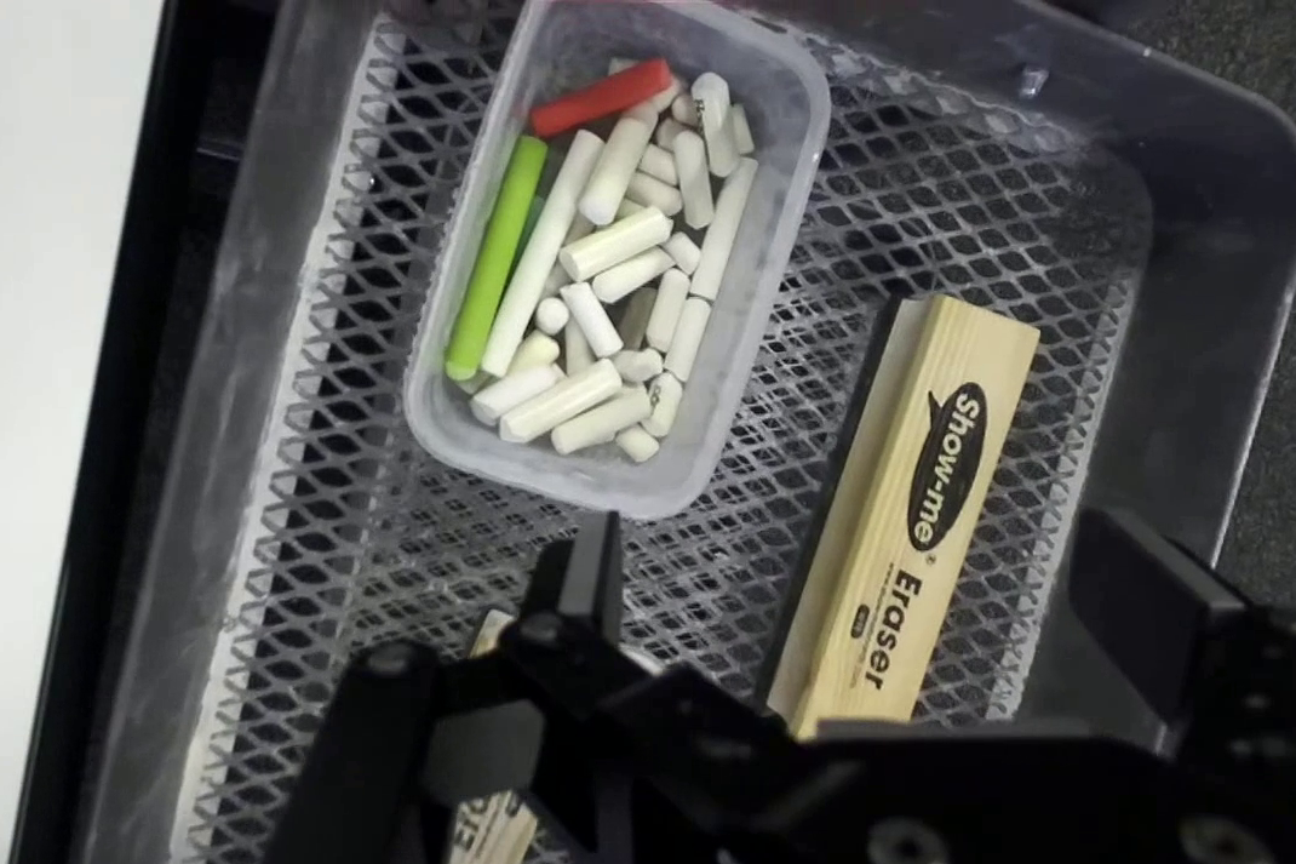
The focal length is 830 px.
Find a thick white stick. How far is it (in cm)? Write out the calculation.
Position in the image: (527, 282)
Edge pixels: (490, 374), (589, 133)
Span in the image = √((589 − 490)² + (374 − 133)²) = 261 px
Actual span ≈ 7.9 cm
Distance = focal length × actual span ÷ span in the image = 830 × 7.9 ÷ 261 = 25.1 cm
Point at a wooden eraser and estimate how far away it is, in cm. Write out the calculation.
Position in the image: (963, 383)
Edge pixels: (858, 511), (968, 548)
Span in the image = √((968 − 858)² + (548 − 511)²) = 116 px
Actual span ≈ 3.9 cm
Distance = focal length × actual span ÷ span in the image = 830 × 3.9 ÷ 116 = 27.9 cm
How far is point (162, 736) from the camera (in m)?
0.236
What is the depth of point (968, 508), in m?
0.269
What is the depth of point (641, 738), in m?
0.088
